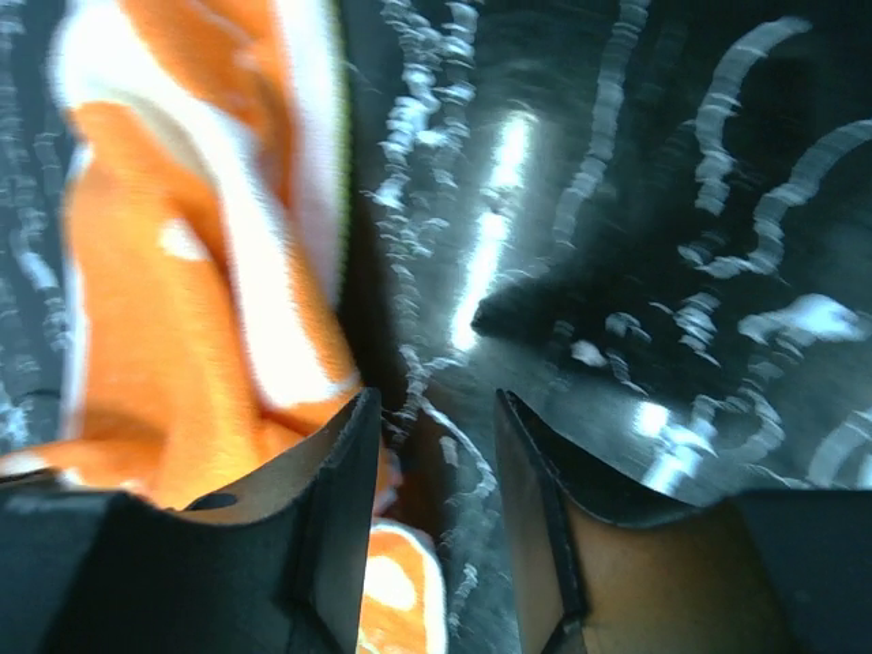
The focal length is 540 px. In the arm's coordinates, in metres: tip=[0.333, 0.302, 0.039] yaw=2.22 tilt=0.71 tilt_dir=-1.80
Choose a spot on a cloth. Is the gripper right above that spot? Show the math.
Cloth: pixel (205, 105)
Where the gripper would land: (477, 366)
Gap right in the picture ≈ -0.075 m
Gap up in the picture ≈ 0.080 m
Picture right, in the arm's axes = (cos(yaw), sin(yaw)) = (cos(2.22), sin(2.22)) = (-0.605, 0.797)
Picture up, in the arm's axes = (-sin(yaw), cos(yaw)) = (-0.797, -0.605)
Move = gap right × picture right + gap up × picture up = -0.075 × (-0.605, 0.797) + 0.080 × (-0.797, -0.605) = (-0.018, -0.108) m
Goal = tip + move = (0.333, 0.302) + (-0.018, -0.108) = (0.315, 0.194) m
Distance to move = √((-0.018)² + (-0.108)²) = 0.109 m
Lined up (within 0.02 m)? 0.109 ≥ 0.02, so no
